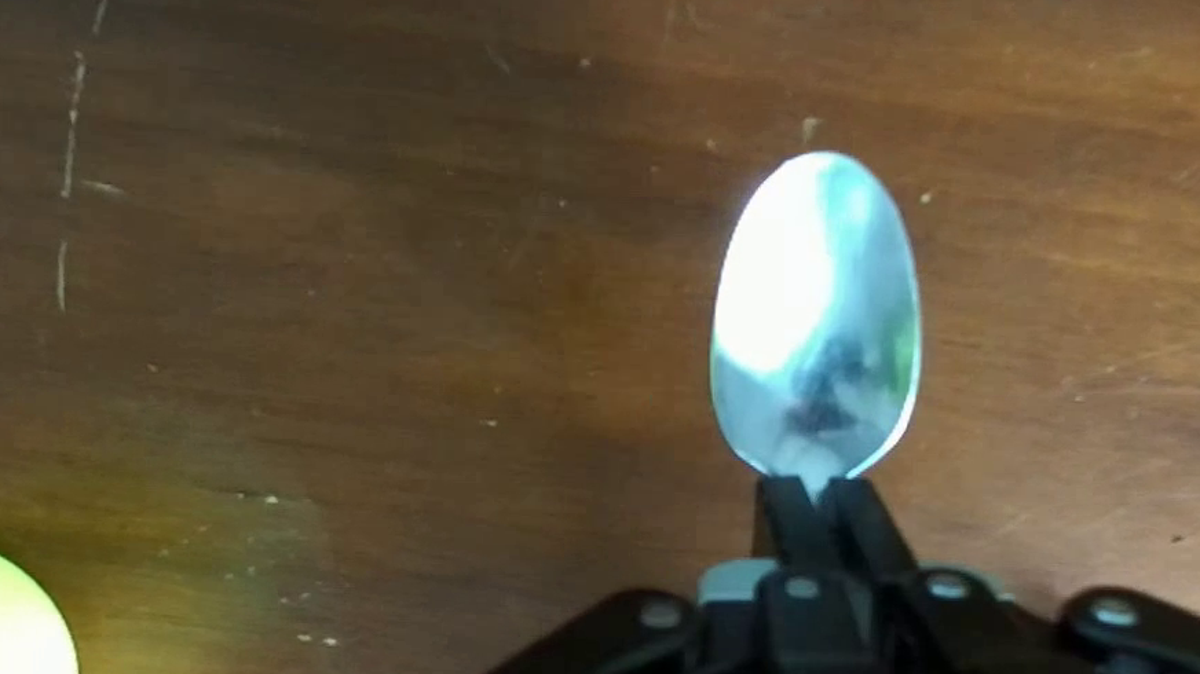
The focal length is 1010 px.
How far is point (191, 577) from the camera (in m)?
0.213
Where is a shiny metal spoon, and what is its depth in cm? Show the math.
Position in the image: (816, 333)
Edges: (713, 323), (921, 323)
Size in the image = 921 - 713 = 208 px
Actual size: about 3.4 cm
Depth = focal length * actual size / size in the image = 1010 * 3.4 / 208 = 16.5 cm
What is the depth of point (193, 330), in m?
0.204
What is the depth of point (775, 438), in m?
0.170
